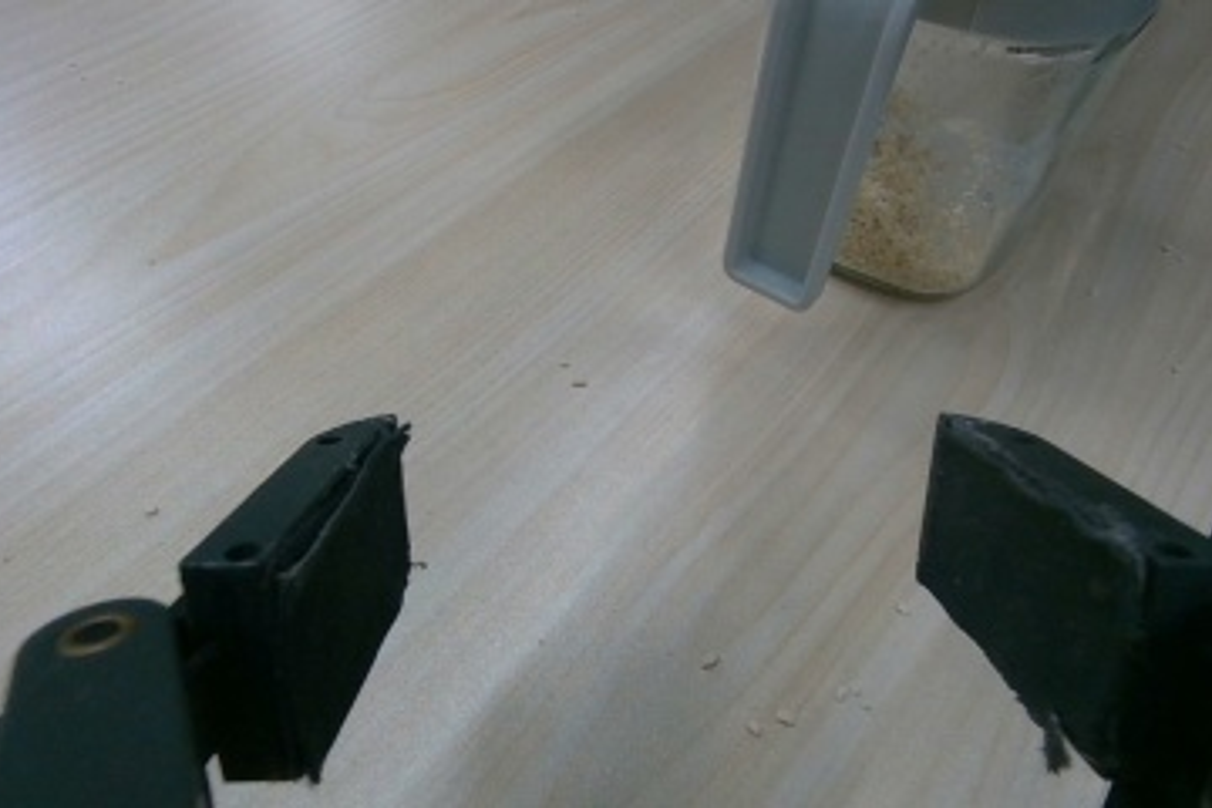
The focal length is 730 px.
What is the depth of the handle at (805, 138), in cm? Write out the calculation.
Actual size ~ 2.2 cm
Endpoints: (753, 122), (868, 159)
Apparent size = sqrt((868 - 753)**2 + (159 - 122)**2) = 121 px
Depth = focal length * actual size / apparent size = 730 * 2.2 / 121 = 13.3 cm
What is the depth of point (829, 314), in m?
0.186
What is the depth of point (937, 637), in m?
0.138
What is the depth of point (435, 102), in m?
0.243
